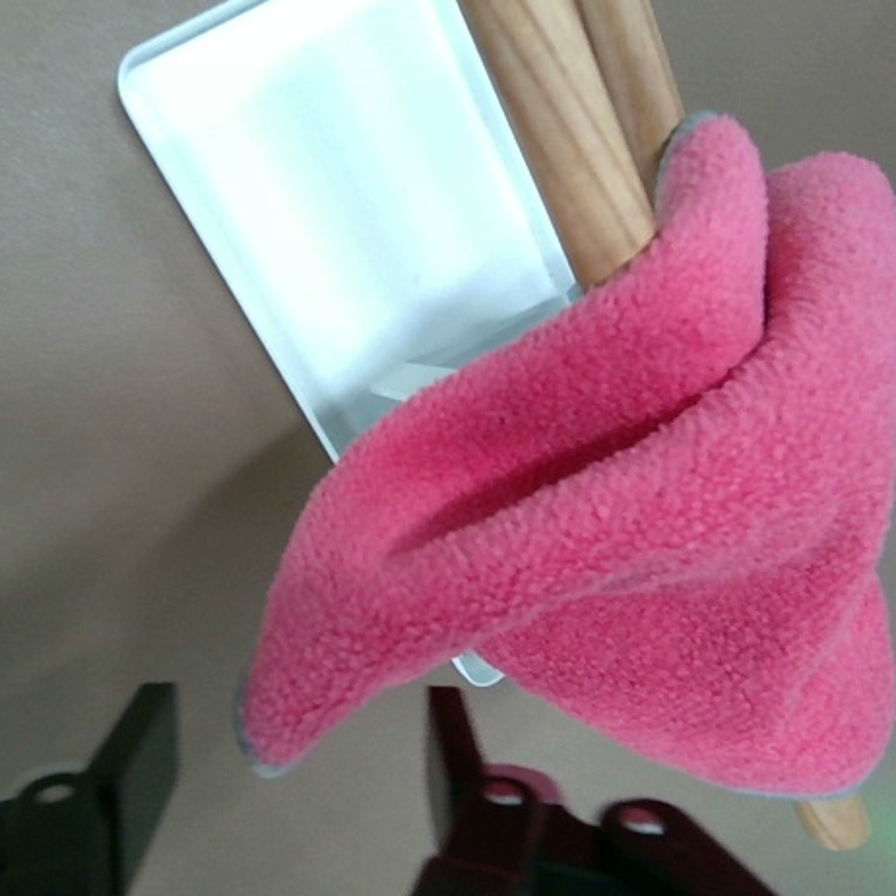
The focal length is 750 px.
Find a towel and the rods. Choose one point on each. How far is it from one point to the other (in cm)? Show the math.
Towel: pixel (656, 509), depth ~ 11.2 cm
Rods: pixel (555, 103), depth ~ 10.9 cm
Offset across the image ~ 6.1 cm
Depth offset = 11.2 - 10.9 = 0.3 cm
Total distance = sqrt(offset across the image**2 + depth offset**2) = sqrt(6.1**2 + 0.3**2) = 6.1 cm
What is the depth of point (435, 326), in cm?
24.9
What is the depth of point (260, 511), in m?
0.24
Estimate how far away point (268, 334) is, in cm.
23.1
